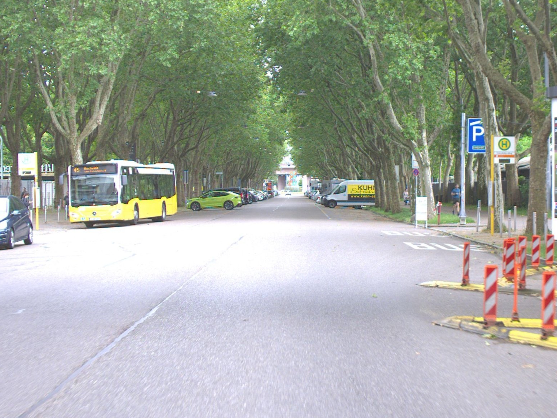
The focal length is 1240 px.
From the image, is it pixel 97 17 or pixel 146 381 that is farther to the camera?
pixel 97 17

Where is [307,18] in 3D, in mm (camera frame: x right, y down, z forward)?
(1506, -9738, 63612)

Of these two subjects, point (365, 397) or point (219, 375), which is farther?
point (219, 375)

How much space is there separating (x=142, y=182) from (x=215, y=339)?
4623cm

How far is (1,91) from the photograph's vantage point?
73.0 meters

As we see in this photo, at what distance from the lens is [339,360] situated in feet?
36.7

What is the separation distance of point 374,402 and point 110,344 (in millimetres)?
4027

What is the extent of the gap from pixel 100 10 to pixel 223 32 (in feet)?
26.1

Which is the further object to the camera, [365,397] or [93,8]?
[93,8]

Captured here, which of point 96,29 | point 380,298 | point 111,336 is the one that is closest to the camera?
point 111,336

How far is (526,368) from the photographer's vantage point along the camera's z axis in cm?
1088

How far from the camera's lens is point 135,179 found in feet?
186

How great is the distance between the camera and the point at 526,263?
64.7 ft

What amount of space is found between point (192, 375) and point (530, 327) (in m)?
5.08

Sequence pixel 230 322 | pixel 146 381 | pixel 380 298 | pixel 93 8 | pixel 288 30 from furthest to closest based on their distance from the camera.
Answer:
1. pixel 288 30
2. pixel 93 8
3. pixel 380 298
4. pixel 230 322
5. pixel 146 381

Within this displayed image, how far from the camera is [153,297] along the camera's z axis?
17.4 meters

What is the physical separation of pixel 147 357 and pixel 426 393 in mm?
3008

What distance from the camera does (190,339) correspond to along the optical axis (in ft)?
41.4

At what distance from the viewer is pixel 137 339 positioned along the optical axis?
12.6 metres

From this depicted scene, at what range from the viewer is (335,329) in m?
13.6

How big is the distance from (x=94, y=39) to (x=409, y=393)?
5247cm

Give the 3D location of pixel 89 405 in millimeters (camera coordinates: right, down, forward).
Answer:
(-1356, 1399, 8897)

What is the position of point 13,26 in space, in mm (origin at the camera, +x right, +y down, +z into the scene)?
(-13570, -9291, 63400)
